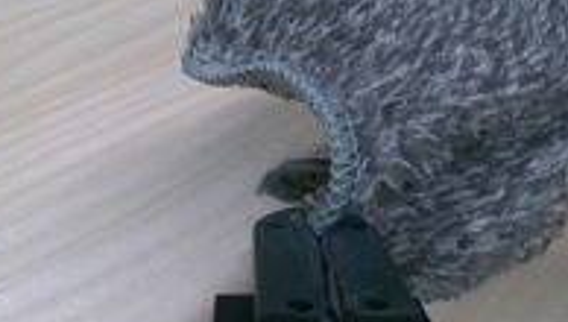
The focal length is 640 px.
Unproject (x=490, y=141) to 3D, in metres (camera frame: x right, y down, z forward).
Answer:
(0.045, -0.004, 0.143)

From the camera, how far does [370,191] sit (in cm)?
12.9

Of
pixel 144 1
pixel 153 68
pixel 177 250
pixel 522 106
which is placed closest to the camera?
pixel 522 106

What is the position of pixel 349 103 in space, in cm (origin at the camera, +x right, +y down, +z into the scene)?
(1.3, -1.1, 13.4)

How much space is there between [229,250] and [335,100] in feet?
0.28

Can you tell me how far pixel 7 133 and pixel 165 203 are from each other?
0.06 metres

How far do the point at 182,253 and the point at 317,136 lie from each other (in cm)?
7.5

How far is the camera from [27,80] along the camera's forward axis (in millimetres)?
227

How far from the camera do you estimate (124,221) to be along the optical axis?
192mm

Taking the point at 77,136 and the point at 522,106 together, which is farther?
the point at 77,136

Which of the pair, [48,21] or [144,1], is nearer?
[48,21]

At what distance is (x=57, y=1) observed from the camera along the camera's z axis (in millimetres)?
262

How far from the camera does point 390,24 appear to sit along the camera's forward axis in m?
0.14

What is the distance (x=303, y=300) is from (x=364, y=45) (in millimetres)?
73

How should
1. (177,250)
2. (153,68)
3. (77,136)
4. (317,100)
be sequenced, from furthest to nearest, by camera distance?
(153,68) → (77,136) → (177,250) → (317,100)

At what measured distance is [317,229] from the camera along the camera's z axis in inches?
4.58

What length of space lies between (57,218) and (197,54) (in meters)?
0.07

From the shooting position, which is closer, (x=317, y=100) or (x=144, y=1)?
(x=317, y=100)

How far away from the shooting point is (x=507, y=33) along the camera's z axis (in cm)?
15.0

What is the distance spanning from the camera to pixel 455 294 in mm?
148

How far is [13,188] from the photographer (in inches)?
7.56

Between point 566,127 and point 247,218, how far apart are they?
0.10 meters

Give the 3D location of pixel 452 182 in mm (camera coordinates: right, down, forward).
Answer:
(36, 5, 138)
